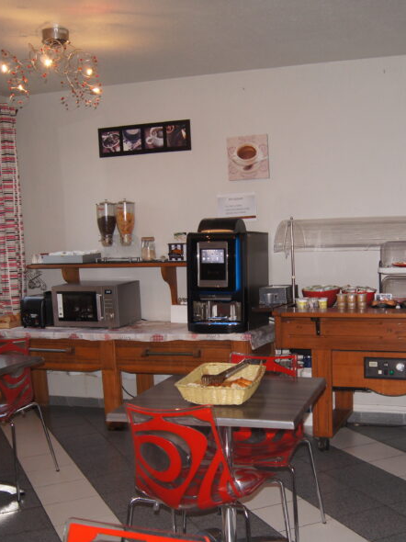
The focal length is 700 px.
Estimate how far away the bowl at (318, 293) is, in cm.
460.2
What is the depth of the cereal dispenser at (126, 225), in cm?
536.3
